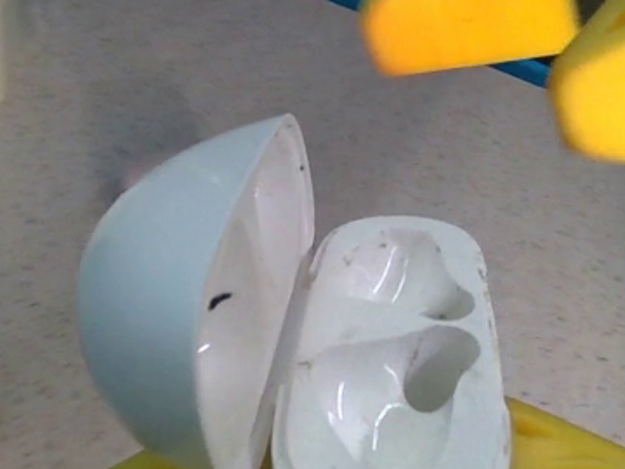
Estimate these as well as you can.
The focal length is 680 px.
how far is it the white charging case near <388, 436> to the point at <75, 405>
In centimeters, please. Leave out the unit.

25.4

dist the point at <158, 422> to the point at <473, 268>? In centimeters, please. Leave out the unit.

3.9

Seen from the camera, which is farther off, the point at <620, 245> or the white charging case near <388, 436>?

point at <620, 245>

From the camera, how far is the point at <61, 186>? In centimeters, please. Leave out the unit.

37.6

